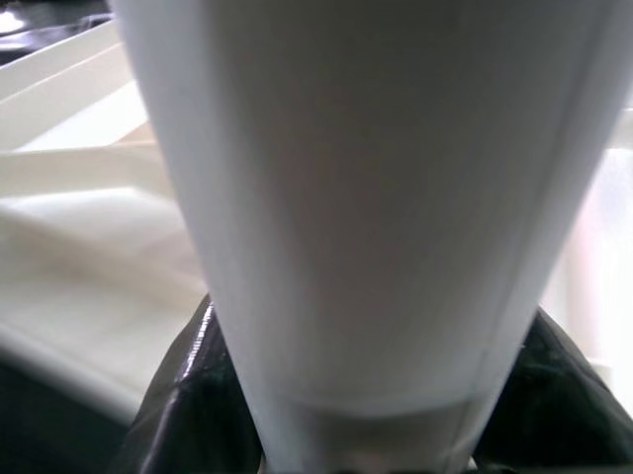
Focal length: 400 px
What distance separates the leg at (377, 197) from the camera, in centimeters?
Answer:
Looks like 4.6 centimeters.
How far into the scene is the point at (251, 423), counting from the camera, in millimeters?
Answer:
It's 62 millimeters away.
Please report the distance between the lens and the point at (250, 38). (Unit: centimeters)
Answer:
Maybe 4.0 centimeters.
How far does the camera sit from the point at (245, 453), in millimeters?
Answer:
Approximately 62 millimeters.
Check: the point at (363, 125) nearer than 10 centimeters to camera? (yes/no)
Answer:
yes
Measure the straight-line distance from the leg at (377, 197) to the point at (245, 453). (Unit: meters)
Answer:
About 0.045 meters.
